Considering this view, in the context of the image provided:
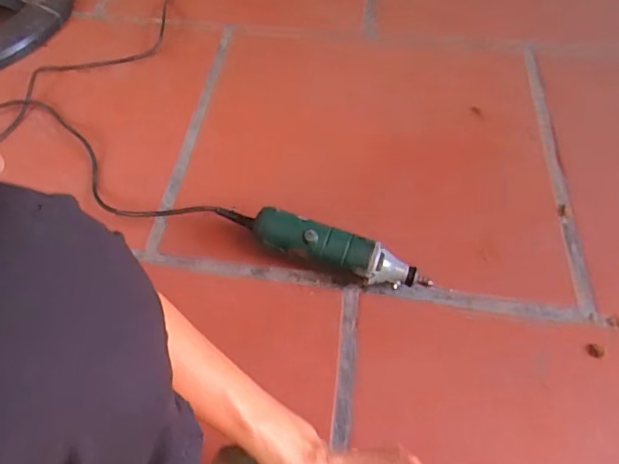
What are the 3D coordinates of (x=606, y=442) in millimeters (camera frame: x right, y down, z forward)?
(295, 211, 591)

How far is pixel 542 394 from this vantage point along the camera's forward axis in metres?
0.606

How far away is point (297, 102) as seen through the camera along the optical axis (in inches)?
32.58

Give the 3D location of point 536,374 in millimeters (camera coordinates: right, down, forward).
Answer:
(238, 151, 613)

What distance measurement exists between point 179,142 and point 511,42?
622mm

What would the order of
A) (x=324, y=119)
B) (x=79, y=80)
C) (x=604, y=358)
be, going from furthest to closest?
(x=79, y=80), (x=324, y=119), (x=604, y=358)

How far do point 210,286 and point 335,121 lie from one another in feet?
1.080

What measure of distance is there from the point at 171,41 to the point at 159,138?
0.268 m

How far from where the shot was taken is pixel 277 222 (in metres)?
0.625

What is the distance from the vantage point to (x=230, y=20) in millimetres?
985

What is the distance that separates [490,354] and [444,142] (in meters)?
0.283

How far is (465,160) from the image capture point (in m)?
0.730

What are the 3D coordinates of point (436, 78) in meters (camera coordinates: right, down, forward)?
(0.209, -0.259, 0.910)

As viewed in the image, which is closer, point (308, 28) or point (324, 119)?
point (324, 119)

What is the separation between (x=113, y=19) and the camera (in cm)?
100.4

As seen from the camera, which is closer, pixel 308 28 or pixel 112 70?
pixel 112 70

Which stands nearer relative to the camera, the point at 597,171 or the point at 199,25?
the point at 597,171

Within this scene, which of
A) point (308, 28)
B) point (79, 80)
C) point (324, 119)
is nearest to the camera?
point (324, 119)

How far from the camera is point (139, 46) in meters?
0.980

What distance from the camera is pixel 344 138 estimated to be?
0.778 m

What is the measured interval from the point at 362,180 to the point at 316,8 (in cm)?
44.0

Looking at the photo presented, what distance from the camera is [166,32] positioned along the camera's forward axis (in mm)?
968

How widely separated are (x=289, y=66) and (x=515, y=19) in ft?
1.411
